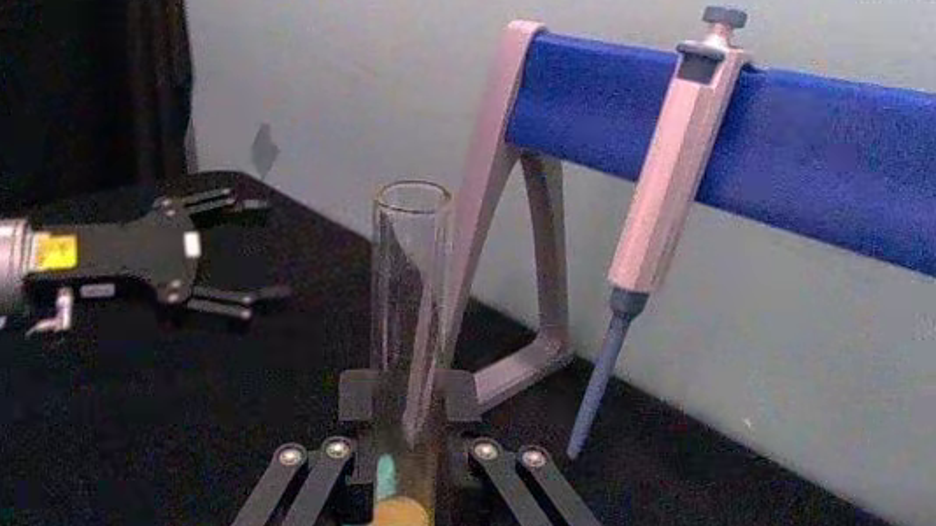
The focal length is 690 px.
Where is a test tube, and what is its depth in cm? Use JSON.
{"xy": [404, 453], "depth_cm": 14.0}
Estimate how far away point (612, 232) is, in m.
0.519
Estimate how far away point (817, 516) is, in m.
0.405
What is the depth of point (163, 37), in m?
1.000
